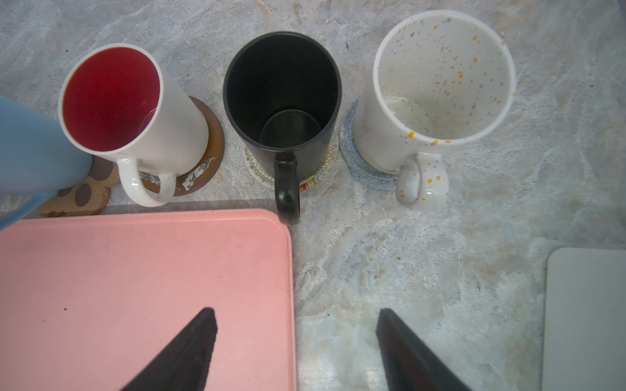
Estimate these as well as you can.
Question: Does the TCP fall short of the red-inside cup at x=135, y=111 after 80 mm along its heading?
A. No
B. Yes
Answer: B

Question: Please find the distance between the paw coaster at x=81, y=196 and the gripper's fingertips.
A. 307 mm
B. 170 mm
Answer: A

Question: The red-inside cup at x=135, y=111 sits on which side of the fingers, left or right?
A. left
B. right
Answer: A

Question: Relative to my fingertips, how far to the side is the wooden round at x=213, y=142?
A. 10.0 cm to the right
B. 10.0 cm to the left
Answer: B

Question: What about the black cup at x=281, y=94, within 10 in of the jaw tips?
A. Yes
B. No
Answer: A

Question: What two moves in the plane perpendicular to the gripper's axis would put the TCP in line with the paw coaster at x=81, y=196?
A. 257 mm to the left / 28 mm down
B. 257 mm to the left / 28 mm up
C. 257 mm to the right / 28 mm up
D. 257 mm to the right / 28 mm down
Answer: A

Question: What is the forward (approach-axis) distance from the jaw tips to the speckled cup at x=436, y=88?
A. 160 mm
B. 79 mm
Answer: A

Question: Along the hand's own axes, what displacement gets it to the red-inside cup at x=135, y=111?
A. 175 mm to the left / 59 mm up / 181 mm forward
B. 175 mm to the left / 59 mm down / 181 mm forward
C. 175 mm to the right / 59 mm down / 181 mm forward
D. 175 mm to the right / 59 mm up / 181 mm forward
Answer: A

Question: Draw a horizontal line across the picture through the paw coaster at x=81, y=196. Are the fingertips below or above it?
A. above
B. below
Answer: B

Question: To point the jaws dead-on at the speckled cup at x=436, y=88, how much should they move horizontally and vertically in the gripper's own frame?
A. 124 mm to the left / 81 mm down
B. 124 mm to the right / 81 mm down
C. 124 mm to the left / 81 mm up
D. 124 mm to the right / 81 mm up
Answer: D

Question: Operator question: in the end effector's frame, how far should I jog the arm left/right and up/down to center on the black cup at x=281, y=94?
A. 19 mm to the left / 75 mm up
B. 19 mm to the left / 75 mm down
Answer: A

